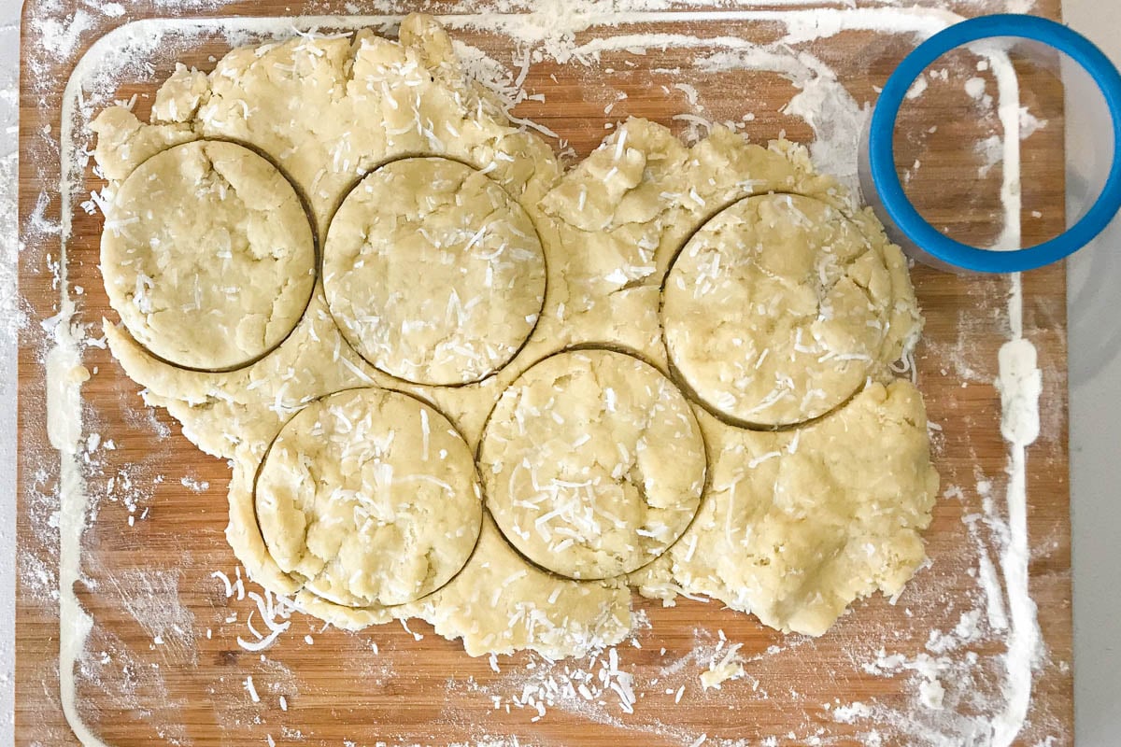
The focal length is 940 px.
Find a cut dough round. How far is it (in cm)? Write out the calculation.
Pixel: (593, 462)
Edges: (584, 351), (600, 577)
Apparent span = √((600 − 584)² + (577 − 351)²) = 227 px
Physical span ≈ 8.0 cm
Distance from the camera = focal length × physical span ÷ apparent span = 940 × 8.0 ÷ 227 = 33.1 cm
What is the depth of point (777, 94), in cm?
35.1
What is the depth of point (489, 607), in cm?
33.5
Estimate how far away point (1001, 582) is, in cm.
35.0
